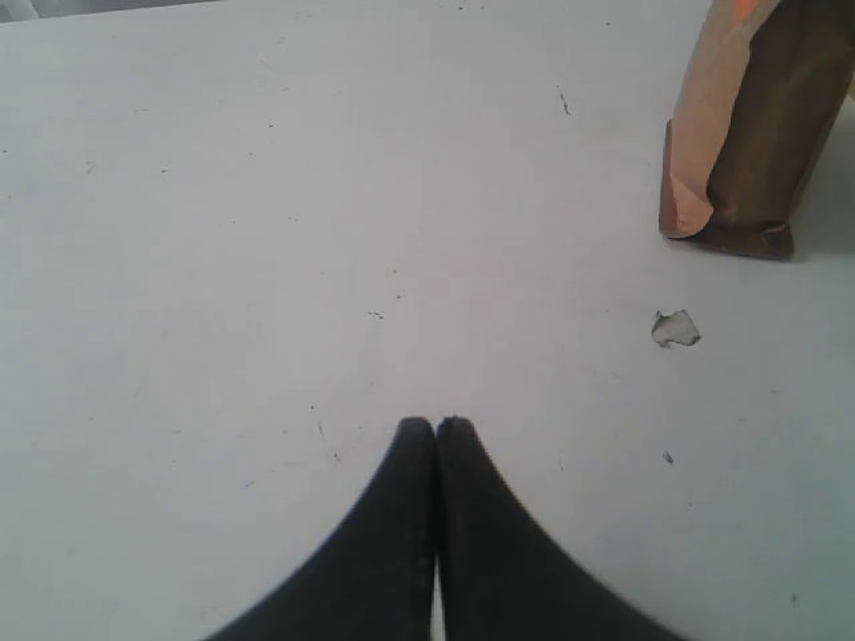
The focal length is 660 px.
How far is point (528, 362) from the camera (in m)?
0.29
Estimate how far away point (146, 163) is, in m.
0.44
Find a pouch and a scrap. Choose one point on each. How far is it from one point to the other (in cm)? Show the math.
Pouch: at (748, 134), depth ≈ 29.5 cm
Scrap: at (675, 327), depth ≈ 29.8 cm
Offset across the image ≈ 9.2 cm
Depth offset = 29.8 - 29.5 = 0.3 cm
Straight-line distance = √(offset across the image² + depth offset²) = √(9.2² + 0.3²) = 9.2 cm
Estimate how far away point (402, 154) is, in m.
0.42
